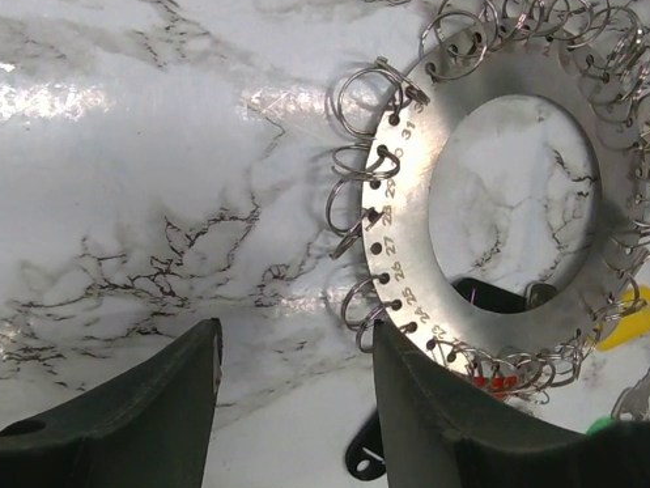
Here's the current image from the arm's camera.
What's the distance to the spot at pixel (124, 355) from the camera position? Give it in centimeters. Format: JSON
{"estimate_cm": 16.1}

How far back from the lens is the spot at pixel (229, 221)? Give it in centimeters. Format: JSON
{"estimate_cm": 16.7}

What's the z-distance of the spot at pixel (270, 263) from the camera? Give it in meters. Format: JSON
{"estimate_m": 0.175}

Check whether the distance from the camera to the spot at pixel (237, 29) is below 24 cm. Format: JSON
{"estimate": true}

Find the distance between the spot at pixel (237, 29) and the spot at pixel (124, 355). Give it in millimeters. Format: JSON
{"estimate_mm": 108}

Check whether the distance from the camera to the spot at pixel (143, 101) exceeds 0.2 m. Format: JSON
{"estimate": false}

